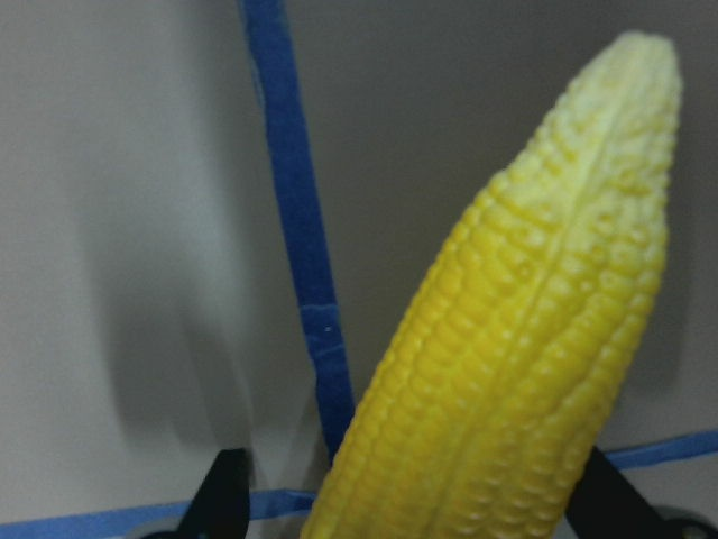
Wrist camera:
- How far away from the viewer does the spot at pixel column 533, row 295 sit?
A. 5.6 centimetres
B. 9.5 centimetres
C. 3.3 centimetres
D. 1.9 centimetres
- B
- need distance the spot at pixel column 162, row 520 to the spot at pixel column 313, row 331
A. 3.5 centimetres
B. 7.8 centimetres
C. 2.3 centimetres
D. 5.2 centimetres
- B
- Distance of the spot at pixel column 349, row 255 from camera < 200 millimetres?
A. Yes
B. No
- A
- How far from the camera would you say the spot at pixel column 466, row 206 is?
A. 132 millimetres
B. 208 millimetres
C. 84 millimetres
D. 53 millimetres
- A
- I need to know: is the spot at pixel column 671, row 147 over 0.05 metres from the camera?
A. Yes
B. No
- A
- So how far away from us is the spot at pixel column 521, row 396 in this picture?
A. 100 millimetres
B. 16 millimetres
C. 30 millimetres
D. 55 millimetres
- A
